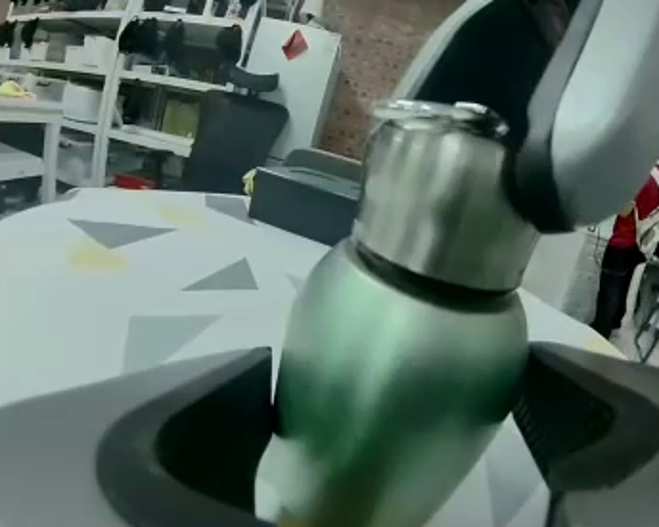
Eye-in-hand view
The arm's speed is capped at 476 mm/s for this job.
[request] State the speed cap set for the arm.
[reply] The arm's speed is capped at 476 mm/s.
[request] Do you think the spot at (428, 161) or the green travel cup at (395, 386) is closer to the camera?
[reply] The spot at (428, 161) is in front.
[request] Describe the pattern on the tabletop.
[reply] It has scattered grey and yellow geometric shapes, many of them triangles, on a pale background.
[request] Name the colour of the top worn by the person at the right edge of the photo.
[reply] Red
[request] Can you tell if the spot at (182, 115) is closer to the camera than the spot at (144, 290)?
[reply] no
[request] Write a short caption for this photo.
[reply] Gripper holding a metallic bottle above a table
